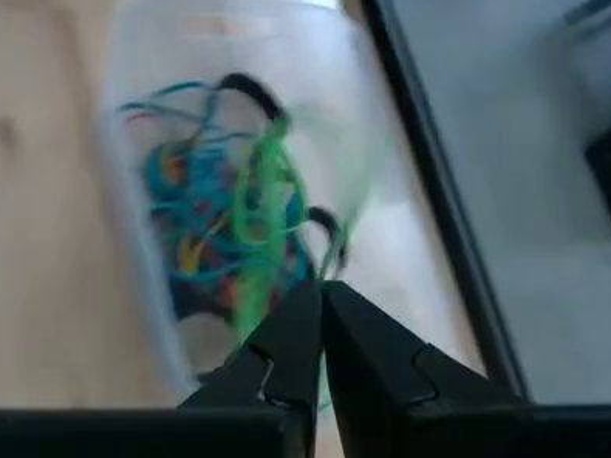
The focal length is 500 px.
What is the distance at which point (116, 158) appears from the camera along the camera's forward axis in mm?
263

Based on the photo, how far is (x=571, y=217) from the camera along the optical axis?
7.344ft

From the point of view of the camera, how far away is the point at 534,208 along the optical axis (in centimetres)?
209.7

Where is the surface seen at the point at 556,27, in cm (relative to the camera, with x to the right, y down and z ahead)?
(128.2, -103.6, 260.6)

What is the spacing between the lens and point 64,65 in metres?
0.26

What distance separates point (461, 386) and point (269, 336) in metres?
0.03

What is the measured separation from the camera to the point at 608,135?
93.52 inches

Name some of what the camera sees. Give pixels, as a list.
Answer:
- thin green rubber band [279, 178]

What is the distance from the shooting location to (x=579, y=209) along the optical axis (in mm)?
2294

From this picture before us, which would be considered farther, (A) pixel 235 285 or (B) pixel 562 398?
(B) pixel 562 398

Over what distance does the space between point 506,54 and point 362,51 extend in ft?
7.06

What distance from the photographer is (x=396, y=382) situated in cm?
6.5

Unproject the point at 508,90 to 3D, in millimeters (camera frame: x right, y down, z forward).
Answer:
(875, -601, 2205)

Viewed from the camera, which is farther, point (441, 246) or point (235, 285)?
point (441, 246)

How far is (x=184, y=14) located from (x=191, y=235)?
0.15 meters

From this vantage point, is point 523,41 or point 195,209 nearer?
point 195,209

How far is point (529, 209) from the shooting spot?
2.08m

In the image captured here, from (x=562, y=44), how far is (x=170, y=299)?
9.496 feet
